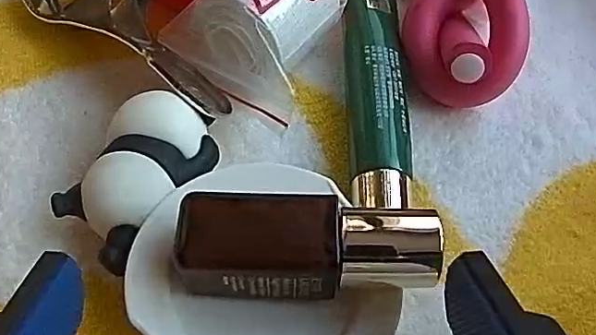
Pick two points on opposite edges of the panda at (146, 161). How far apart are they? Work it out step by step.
Real span ≈ 4.4 cm
Edge pixels: (91, 226), (192, 108)
Apparent span = √((192 − 91)² + (226 − 108)²) = 155 px
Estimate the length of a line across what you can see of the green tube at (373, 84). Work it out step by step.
Real span ≈ 1.9 cm
Edge pixels: (345, 86), (403, 82)
Apparent span = √((403 − 345)² + (86 − 82)²) = 58 px
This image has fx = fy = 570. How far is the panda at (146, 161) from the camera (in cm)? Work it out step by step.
Distance = focal length × real span / apparent span = 570 × 4.4 / 155 = 16.2 cm
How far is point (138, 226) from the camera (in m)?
0.141
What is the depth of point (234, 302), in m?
0.129
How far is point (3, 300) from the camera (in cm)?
14.4
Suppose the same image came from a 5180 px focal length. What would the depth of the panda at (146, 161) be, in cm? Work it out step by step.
Distance = focal length × real span / apparent span = 5180 × 4.4 / 155 = 147.0 cm
